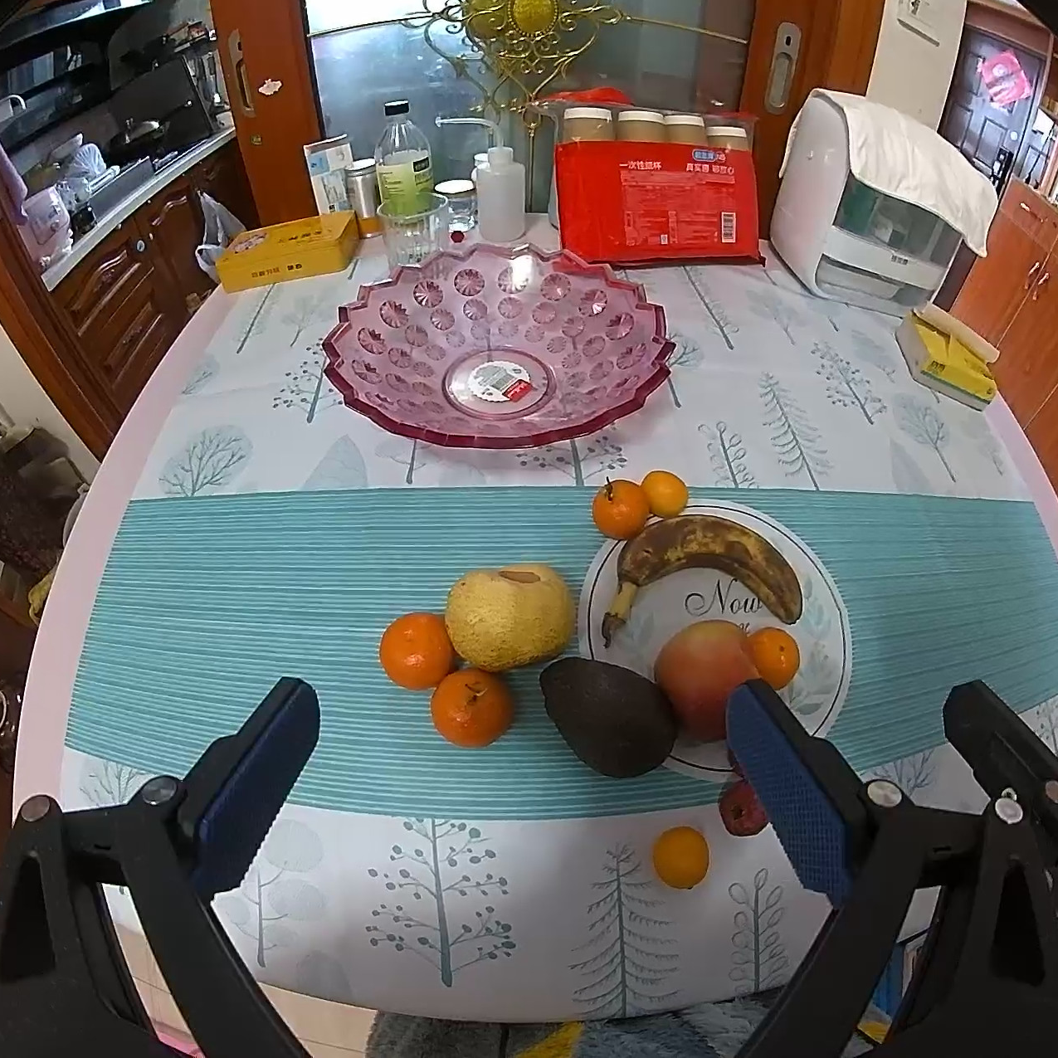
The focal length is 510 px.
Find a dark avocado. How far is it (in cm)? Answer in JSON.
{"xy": [609, 727], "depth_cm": 24.2}
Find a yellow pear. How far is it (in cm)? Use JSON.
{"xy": [514, 615], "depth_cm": 25.6}
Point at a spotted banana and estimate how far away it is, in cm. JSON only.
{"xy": [704, 553], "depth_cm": 32.4}
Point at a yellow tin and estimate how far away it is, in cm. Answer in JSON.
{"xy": [290, 250], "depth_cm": 51.8}
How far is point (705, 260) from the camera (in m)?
0.57
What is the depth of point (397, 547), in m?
0.35
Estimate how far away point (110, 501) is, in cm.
37.4
